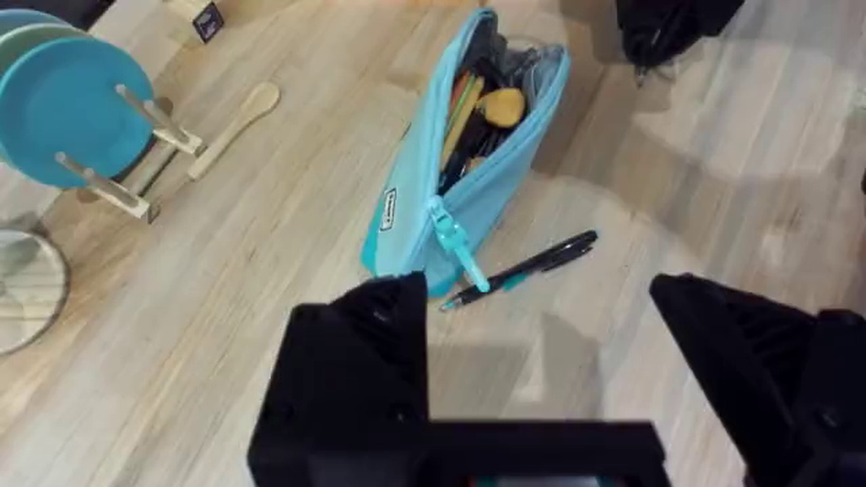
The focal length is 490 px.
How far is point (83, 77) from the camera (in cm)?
35.5
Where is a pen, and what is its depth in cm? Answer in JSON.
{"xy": [521, 271], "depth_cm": 40.4}
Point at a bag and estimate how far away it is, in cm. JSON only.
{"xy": [466, 149], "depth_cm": 40.4}
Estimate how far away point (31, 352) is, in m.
0.384
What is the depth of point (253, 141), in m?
0.439
